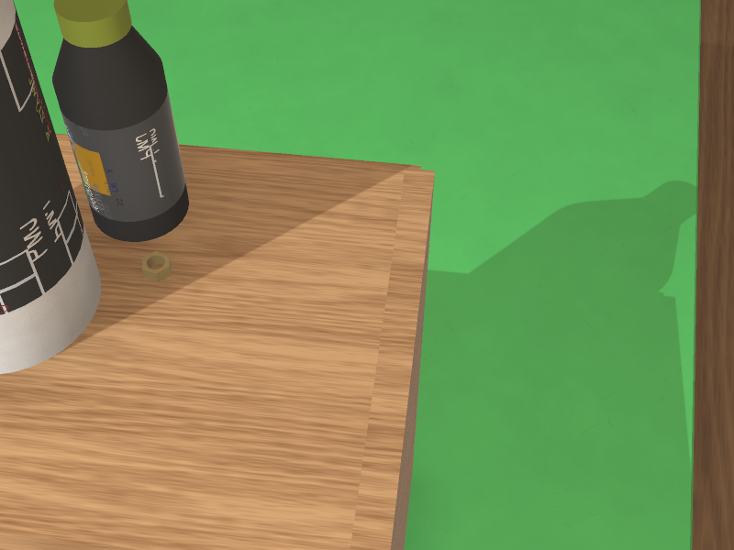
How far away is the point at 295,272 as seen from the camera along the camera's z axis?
49.0cm

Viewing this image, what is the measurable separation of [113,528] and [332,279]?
0.511 feet

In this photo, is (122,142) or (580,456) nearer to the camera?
(122,142)

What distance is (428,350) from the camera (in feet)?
2.838

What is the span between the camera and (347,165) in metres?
0.538

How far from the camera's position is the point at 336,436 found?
43.2cm

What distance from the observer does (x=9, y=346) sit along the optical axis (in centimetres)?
44.0

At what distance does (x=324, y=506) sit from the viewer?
411mm

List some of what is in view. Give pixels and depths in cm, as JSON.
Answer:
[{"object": "bottle", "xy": [118, 121], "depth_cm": 44.3}]

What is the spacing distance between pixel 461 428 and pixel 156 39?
1.962 feet

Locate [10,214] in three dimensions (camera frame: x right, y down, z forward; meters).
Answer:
(-0.139, -0.024, 0.391)

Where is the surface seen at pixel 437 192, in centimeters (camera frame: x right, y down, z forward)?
(6.9, -8.0, 98.6)

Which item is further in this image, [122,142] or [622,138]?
[622,138]

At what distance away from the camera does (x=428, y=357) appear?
33.87 inches

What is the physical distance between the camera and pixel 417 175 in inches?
20.98

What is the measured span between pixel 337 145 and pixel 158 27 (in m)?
0.288

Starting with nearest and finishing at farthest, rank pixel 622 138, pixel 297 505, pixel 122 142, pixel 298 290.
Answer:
pixel 297 505, pixel 122 142, pixel 298 290, pixel 622 138

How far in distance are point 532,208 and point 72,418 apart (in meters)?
0.621
